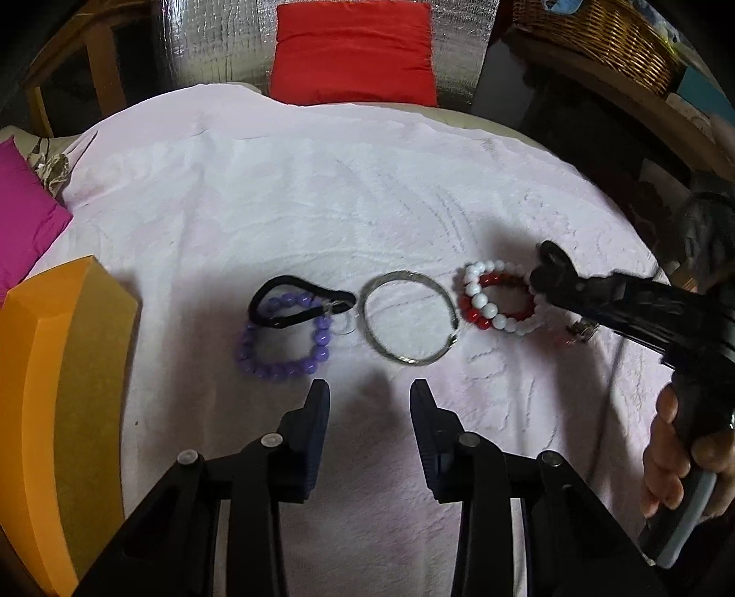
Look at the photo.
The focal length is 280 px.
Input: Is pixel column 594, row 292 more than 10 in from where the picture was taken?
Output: no
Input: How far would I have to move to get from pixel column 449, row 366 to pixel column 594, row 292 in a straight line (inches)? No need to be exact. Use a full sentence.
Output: The segment joining pixel column 449, row 366 and pixel column 594, row 292 has a length of 4 in.
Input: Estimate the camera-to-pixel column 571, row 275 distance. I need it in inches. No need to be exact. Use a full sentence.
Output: Looking through the camera, pixel column 571, row 275 is about 5 in away.
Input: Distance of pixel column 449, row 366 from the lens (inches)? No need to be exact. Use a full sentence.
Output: The estimated depth of pixel column 449, row 366 from the camera is 6 in.
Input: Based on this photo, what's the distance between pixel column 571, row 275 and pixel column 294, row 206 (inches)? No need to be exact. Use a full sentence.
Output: The straight-line distance between pixel column 571, row 275 and pixel column 294, row 206 is 9 in.
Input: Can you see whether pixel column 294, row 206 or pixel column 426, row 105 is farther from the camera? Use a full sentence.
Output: Between pixel column 294, row 206 and pixel column 426, row 105, the more distant from the lens is pixel column 426, row 105.
